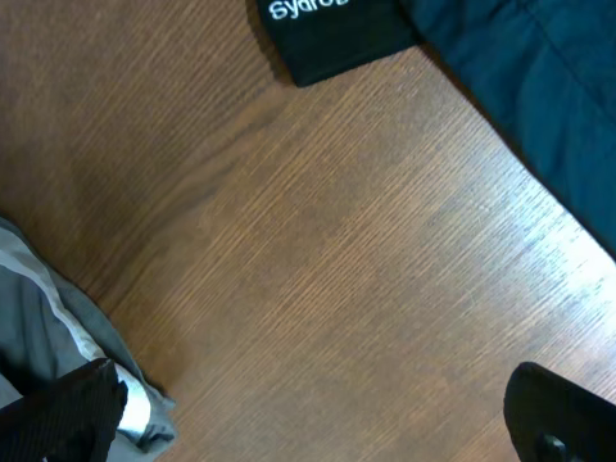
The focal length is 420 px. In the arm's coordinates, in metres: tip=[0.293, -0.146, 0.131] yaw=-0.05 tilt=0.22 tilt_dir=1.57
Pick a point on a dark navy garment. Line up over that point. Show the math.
Dark navy garment: pixel (594, 76)
Where the gripper would land: (317, 238)
Error right in the picture ~ 0.142 m
Error up in the picture ~ 0.088 m
Picture right, in the arm's axes = (cos(yaw), sin(yaw)) = (cos(-0.05), sin(-0.05)) = (0.999, -0.050)
Picture up, in the arm's axes = (-sin(yaw), cos(yaw)) = (0.050, 0.999)
Move = error right * picture right + error up * picture up = 0.142 * (0.999, -0.050) + 0.088 * (0.050, 0.999) = (0.146, 0.081) m
Target = tip + move = (0.293, -0.146) + (0.146, 0.081) = (0.439, -0.065) m
Distance to move = sqrt(0.146**2 + 0.081**2) = 0.167 m
Lined up before the move (within 0.02 m)? 0.167 >= 0.02, so no
